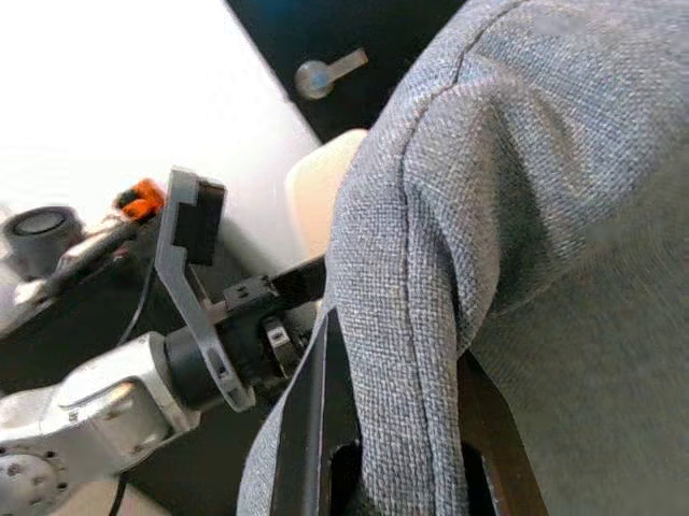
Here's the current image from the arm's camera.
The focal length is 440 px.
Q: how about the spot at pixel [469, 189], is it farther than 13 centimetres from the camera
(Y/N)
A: N.
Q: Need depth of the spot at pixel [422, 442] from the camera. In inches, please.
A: 2.4 inches.
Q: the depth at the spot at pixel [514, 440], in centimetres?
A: 6.6 centimetres.
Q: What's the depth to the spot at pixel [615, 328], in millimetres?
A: 100 millimetres.
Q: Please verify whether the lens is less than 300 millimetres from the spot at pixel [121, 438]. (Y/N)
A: Y.
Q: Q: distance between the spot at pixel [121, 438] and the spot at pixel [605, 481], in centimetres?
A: 22.4 centimetres.
